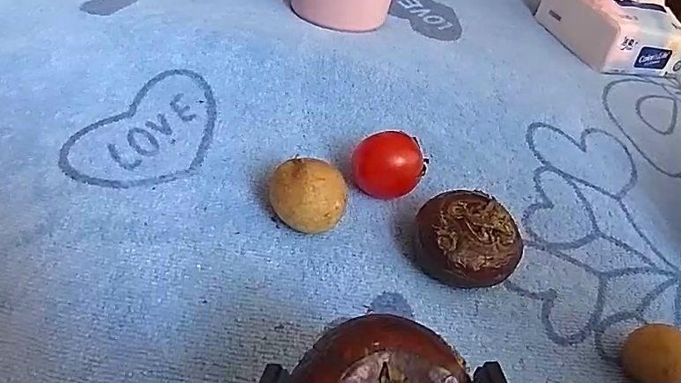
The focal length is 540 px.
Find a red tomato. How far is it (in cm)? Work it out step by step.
Pixel: (389, 164)
Edges: (351, 164), (424, 164)
Span in pixels = 424 - 351 = 73 px
Actual span ≈ 2.8 cm
Depth = focal length * actual span / span in pixels = 540 * 2.8 / 73 = 20.7 cm
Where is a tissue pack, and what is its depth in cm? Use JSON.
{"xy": [609, 33], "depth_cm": 36.7}
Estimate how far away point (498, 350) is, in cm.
17.6
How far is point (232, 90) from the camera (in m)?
0.235
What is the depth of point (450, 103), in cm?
27.6
